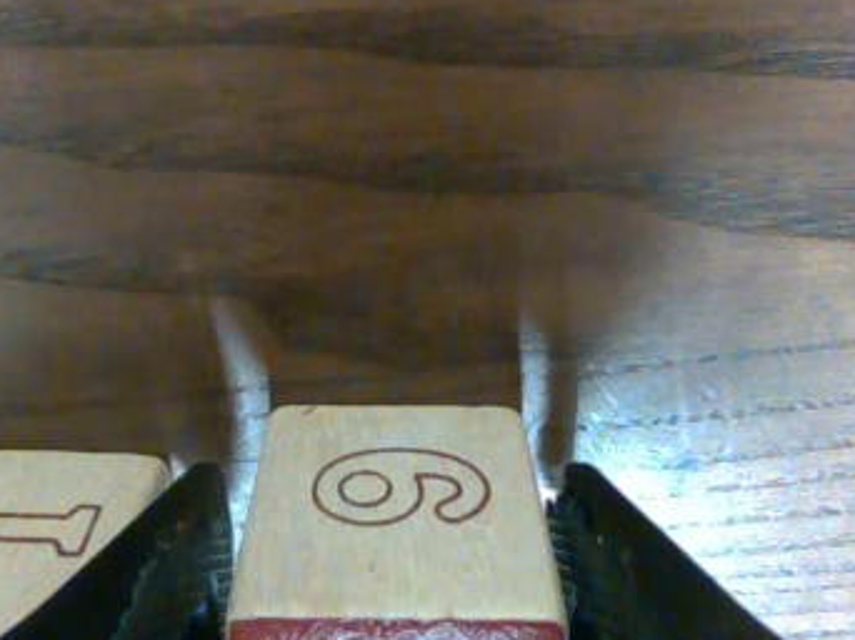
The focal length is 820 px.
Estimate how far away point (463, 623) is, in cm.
6.8
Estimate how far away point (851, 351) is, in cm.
9.2
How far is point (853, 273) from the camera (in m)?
0.088
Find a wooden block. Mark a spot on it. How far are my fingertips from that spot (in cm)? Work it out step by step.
Where the fingertips would meet: pixel (375, 510), depth ≈ 9.5 cm
Wooden block: pixel (396, 576), depth ≈ 7.1 cm
Forward = object depth - fingertip depth = 7.1 - 9.5 = -2.4 cm
Right of the fingertips ≈ 0.2 cm
Down from the fingertips ≈ -0.3 cm
Distance = √(forward² + right² + down²) = √((-2.4)² + 0.2² + (-0.3)²) = 2.4 cm
